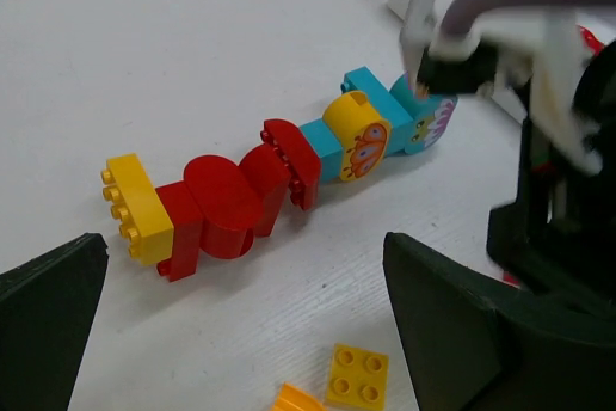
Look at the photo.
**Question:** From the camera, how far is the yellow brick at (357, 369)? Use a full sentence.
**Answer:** Seen from the camera, the yellow brick at (357, 369) lies at a depth of 262 millimeters.

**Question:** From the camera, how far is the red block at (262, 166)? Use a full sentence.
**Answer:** Seen from the camera, the red block at (262, 166) lies at a depth of 296 millimeters.

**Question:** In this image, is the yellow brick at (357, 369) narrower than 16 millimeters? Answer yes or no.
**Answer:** No.

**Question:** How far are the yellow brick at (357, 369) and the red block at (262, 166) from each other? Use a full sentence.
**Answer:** The 3D distance between the yellow brick at (357, 369) and the red block at (262, 166) comes to 132 millimeters.

